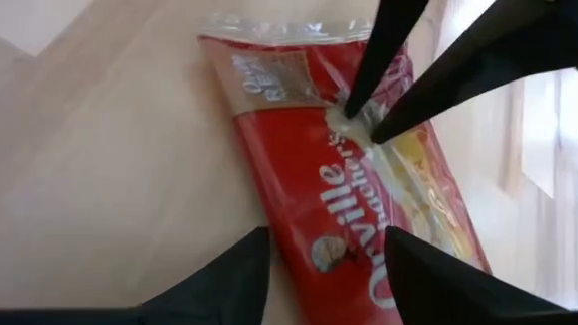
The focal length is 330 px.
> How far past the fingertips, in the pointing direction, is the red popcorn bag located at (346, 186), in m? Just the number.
0.011
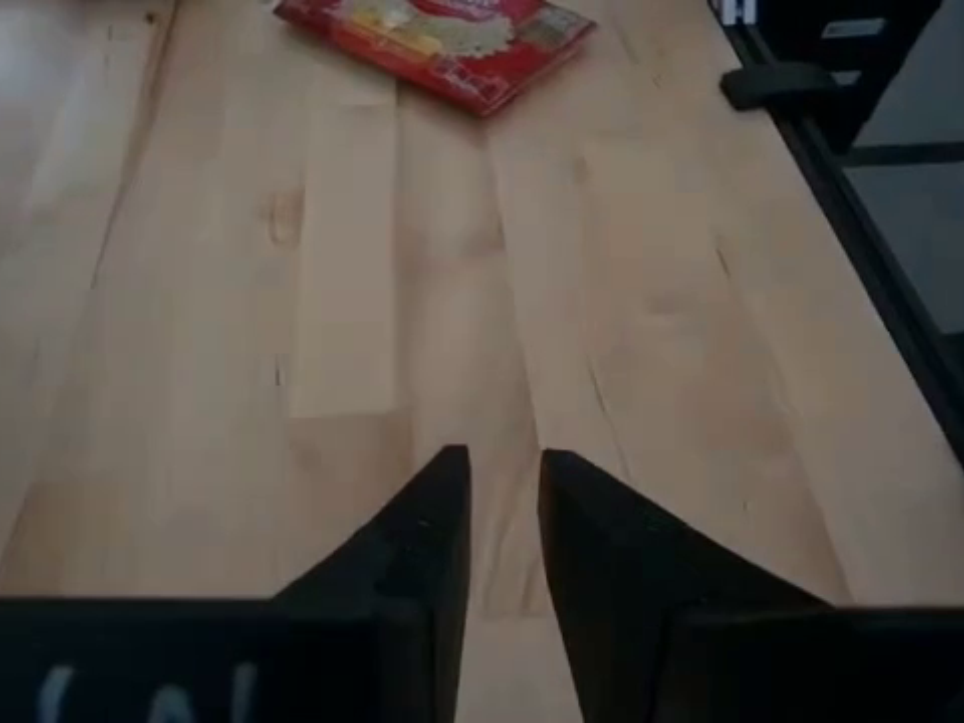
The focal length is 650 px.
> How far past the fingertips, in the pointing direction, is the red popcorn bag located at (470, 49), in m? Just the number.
0.294
